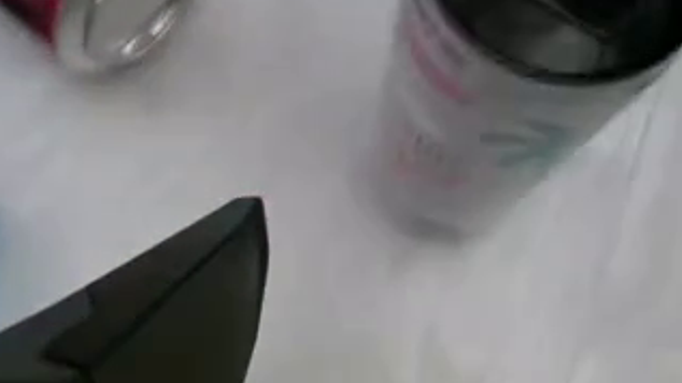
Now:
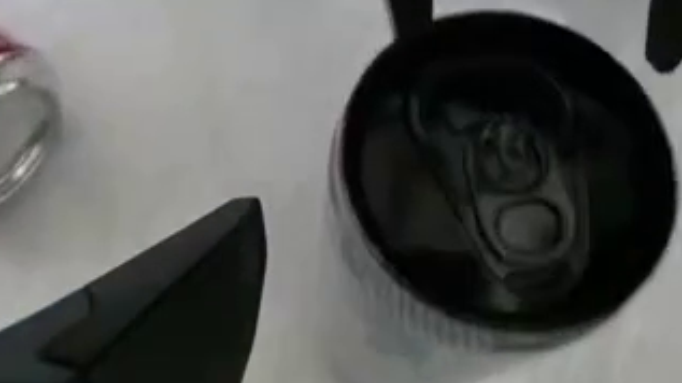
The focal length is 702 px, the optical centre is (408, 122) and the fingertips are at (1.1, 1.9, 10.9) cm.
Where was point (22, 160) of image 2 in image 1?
[160, 17]
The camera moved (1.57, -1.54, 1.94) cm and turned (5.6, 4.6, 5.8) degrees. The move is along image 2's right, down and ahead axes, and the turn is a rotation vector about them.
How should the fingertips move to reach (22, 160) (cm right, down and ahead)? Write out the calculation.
In image 1: (160, 17)
Lens distortion: small
With the camera's turn undone = (160, 17) rotated by (-5.6, -4.6, -5.8) degrees = (91, 113)
Disparity in x = 91 - 22 = 69 px
Pixels from centre = 91 - 408 = -317 px
Depth = (focal length * move right - pixels from centre * move ahead) / disparity = (702 * 1.57 - (-317) * 1.94) / 69 = (1102.14 - (-614.98)) / 69 = 1717.12 / 69 = 24.9 cm
Right of the camera = (x - centre x) * depth / focal length = (22 - 408) * 24.9 / 702 = -13.7 cm
Down from the camera = (y - centre y) * depth / focal length = (160 - 122) * 24.9 / 702 = 1.3 cm
From the fingertips = (right, down, depth) - fingertips = (-13.7, 1.3, 24.9) - (1.1, 1.9, 10.9) = (-14.8, -0.6, 14.0) cm
Would the fingertips close on that exact spot? no
